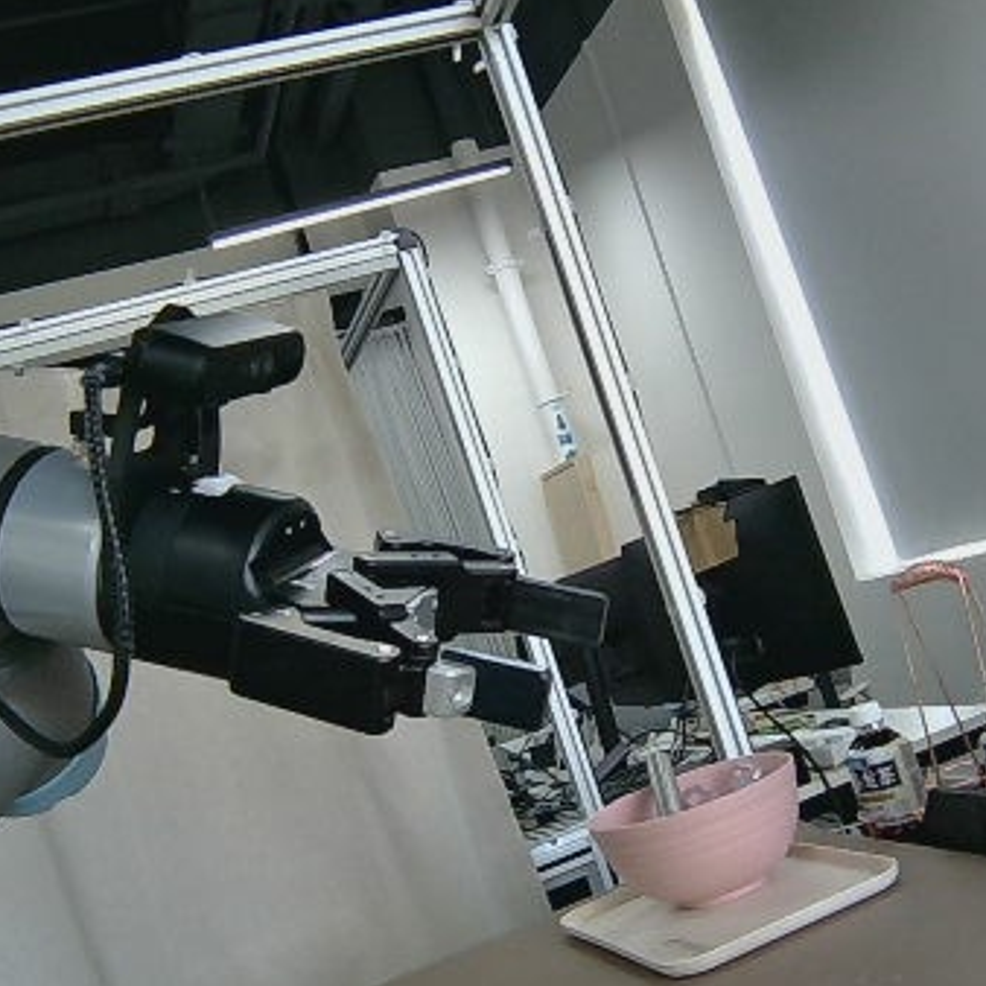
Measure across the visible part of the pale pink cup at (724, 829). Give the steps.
Real size ≈ 16.8 cm
Endpoints: (615, 866), (795, 806)
Apparent size = √((795 - 615)² + (866 - 806)²) = 190 px
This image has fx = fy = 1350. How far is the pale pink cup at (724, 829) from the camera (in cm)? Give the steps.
Depth = focal length × real size / apparent size = 1350 × 16.8 / 190 = 119.4 cm
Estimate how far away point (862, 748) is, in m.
1.27
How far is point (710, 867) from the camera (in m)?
1.16
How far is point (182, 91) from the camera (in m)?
1.35
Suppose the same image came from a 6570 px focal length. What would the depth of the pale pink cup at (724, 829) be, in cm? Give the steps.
Depth = focal length × real size / apparent size = 6570 × 16.8 / 190 = 580.9 cm
